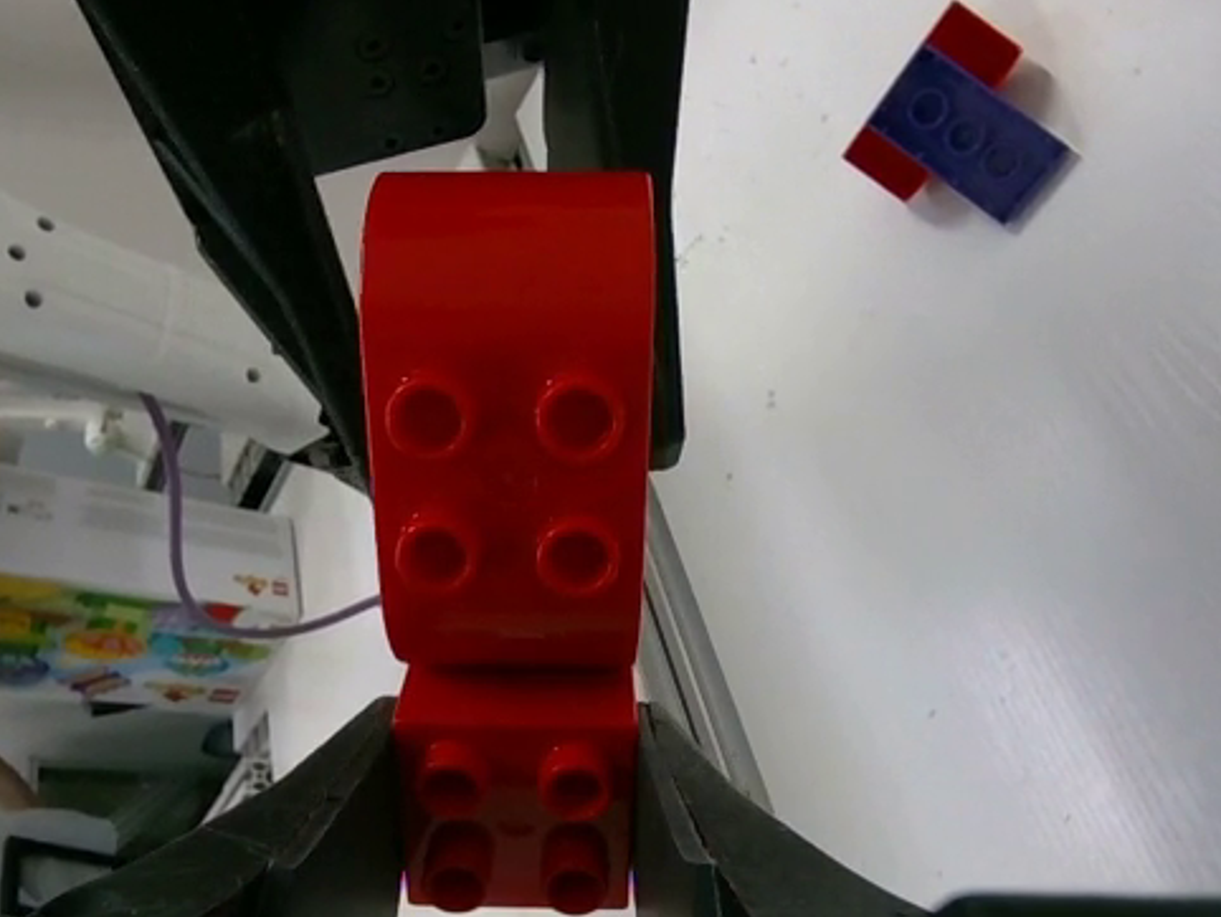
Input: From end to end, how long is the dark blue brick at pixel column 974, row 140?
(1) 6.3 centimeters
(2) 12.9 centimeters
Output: (1)
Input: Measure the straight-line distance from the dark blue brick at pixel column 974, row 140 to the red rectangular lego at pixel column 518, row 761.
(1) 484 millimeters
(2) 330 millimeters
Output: (2)
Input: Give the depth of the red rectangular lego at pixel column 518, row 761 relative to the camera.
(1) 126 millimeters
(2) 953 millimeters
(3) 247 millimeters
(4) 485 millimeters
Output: (1)
